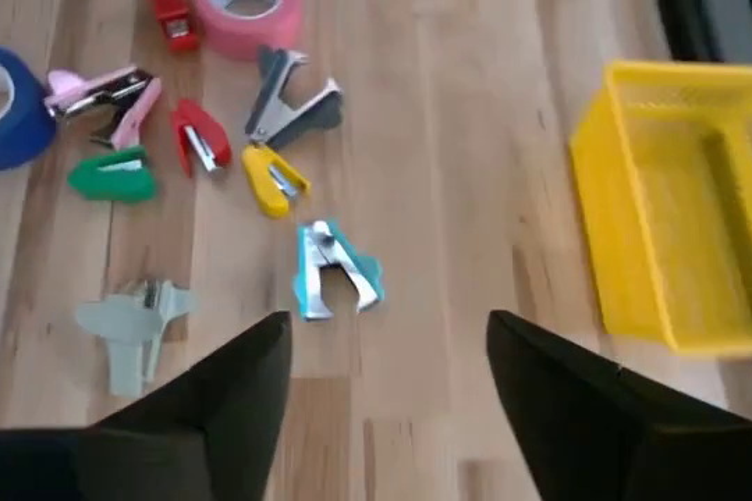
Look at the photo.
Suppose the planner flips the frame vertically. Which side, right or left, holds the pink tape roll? left
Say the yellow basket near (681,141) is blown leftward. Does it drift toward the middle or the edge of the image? the middle
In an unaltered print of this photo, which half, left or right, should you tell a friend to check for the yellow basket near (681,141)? right
